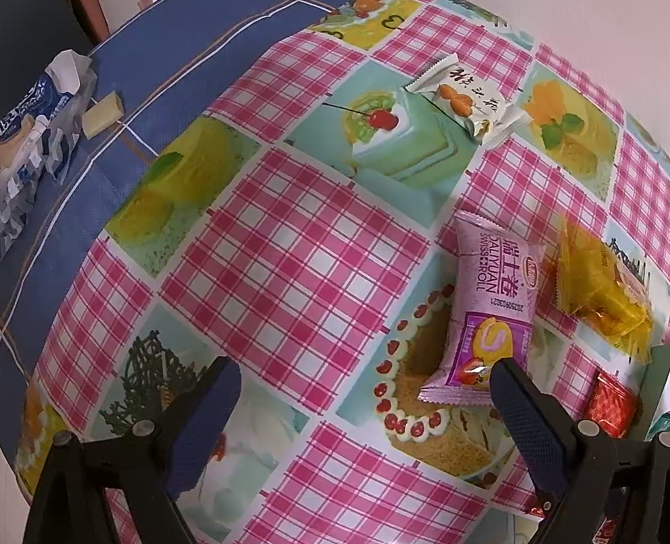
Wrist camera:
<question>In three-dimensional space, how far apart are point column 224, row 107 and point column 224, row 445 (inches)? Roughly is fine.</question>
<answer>About 9 in</answer>
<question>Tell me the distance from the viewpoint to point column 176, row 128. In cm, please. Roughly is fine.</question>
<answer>About 20 cm</answer>
